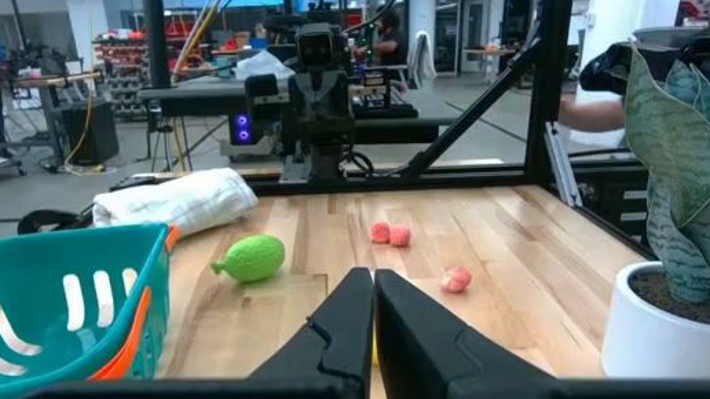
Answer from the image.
Could you check which is nearer to the camera, the point at 380,380 or the point at 171,101?
the point at 380,380
What depth would a depth sensor at the camera report for the point at 485,234 in cm?
59 cm
How far apart, point to point, are the point at 171,101 and the point at 685,264 in cm?
104 cm
Estimate the distance between the camera and the point at 150,241. Answer in cm.
40 cm
How far are the point at 92,332 and the point at 485,234 from each other in cm?
46 cm
Could you estimate how much farther the point at 92,332 is from the camera than the point at 685,264 in cm?
8 cm
In this photo, does the point at 15,372 lie less than 50 cm from the point the shot was taken from?
yes
